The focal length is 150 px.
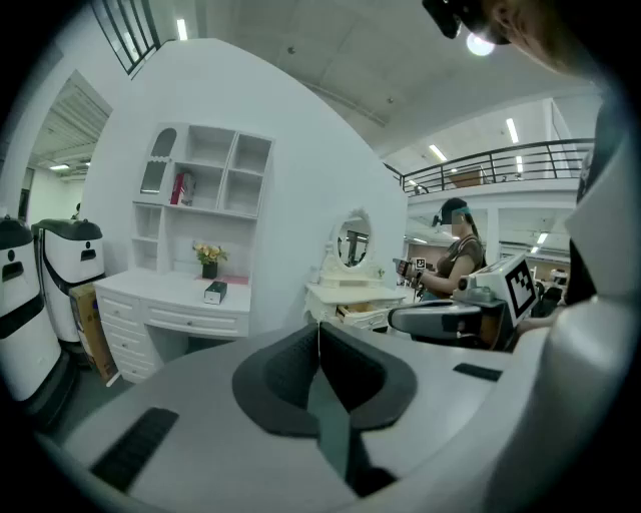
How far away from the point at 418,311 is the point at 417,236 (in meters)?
6.097

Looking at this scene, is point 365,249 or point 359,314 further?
point 365,249

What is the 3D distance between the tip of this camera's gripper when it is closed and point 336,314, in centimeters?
111.3

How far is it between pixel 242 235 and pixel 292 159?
84.3 cm

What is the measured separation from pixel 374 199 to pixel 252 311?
1811 mm

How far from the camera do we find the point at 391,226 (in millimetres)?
1904

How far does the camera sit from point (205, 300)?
67.0cm

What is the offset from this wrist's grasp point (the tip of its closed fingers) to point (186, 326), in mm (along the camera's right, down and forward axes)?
(-685, 325, 475)

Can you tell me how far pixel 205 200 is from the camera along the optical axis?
1052 mm

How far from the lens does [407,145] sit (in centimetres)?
356.9

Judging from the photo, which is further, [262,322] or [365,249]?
[365,249]

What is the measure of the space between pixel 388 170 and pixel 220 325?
238.8 cm

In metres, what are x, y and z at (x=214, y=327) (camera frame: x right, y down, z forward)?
(-0.548, 0.394, 0.660)

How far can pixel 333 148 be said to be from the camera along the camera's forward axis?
144.3 cm

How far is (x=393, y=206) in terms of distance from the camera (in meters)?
1.893

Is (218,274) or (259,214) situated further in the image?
(218,274)

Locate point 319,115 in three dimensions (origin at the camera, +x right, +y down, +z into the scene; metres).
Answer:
(0.016, -1.527, 1.340)

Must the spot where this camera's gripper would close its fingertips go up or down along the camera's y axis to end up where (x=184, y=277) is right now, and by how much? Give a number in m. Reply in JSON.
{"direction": "down", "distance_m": 0.132}

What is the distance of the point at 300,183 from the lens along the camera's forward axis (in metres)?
1.348

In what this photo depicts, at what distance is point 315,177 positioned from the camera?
1.400m

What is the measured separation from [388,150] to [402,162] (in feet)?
2.639

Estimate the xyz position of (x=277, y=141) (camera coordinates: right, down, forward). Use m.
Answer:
(-0.380, -1.041, 1.205)

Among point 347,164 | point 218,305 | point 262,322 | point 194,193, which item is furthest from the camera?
point 347,164

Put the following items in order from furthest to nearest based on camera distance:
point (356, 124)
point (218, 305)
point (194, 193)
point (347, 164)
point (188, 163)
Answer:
point (356, 124) > point (347, 164) > point (194, 193) > point (188, 163) > point (218, 305)

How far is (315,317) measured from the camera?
1211 mm

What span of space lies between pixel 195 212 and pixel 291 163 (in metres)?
0.956

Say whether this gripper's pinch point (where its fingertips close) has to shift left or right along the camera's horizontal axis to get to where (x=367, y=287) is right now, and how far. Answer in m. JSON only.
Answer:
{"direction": "right", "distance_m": 0.532}
